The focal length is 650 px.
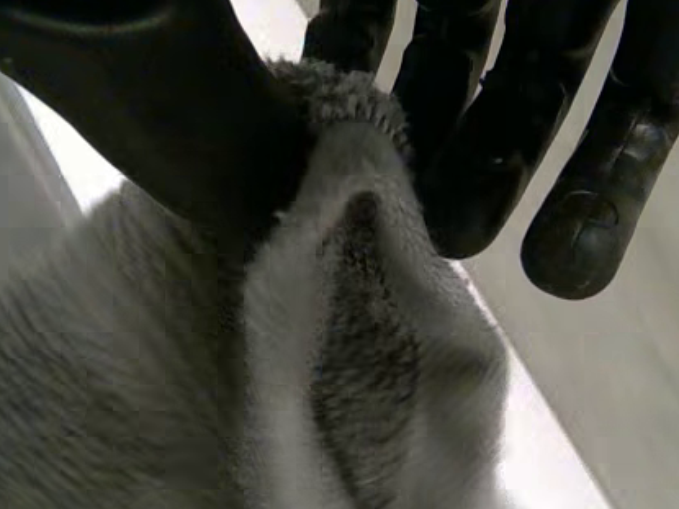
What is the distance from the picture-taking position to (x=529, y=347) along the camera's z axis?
60.6cm

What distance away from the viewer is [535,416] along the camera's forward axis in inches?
22.43

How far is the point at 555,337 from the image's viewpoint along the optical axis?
23.38 inches

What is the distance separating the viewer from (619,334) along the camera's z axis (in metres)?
0.564

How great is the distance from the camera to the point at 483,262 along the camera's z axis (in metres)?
0.623

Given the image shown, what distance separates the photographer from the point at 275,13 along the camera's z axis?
636mm

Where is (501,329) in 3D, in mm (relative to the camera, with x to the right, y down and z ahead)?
(158, 74, 619)

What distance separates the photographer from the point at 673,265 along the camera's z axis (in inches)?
21.12

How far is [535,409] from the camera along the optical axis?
576 millimetres

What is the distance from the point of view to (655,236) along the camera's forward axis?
0.542 m

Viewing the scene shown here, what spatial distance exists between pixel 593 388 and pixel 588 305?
7.9 centimetres

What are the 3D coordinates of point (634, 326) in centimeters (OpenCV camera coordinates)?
(26.2, 6.4, 55.7)

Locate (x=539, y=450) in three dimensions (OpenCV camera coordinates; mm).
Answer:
(172, 170, 539)
